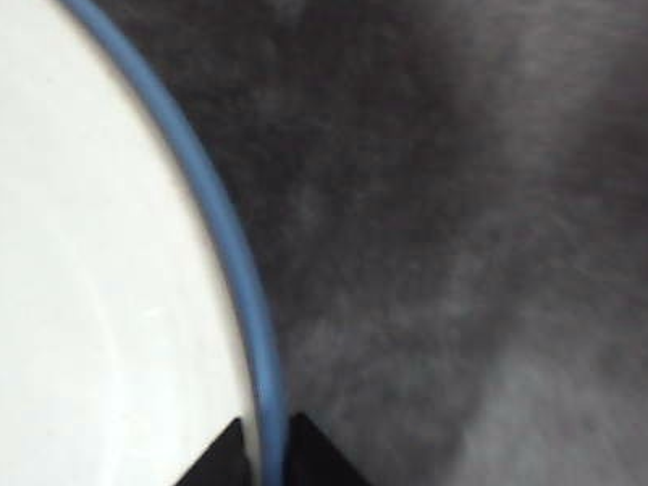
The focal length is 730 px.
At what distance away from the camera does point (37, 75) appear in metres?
0.15

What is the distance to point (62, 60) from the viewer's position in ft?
0.47

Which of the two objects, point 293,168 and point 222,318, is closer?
point 222,318

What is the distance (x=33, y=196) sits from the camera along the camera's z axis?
15.4cm

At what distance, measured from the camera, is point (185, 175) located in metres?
0.14

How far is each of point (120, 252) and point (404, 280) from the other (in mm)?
59

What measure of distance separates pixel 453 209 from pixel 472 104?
0.065ft

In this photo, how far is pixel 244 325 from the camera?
133 mm

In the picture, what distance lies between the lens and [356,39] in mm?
146

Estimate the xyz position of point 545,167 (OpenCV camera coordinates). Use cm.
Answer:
(4.0, -1.4, 13.6)

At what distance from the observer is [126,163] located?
14.6 cm

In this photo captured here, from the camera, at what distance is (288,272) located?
0.16 meters

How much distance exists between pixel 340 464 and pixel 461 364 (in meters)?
0.05

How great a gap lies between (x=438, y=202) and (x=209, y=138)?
53 mm

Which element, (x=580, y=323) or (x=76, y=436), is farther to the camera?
(x=76, y=436)

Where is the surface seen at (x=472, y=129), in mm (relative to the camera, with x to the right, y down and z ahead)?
(28, -21, 140)

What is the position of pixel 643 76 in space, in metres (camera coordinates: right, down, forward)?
(0.053, -0.028, 0.129)

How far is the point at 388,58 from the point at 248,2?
0.03m

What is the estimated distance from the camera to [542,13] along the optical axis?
0.13m

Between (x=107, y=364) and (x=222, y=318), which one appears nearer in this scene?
(x=222, y=318)
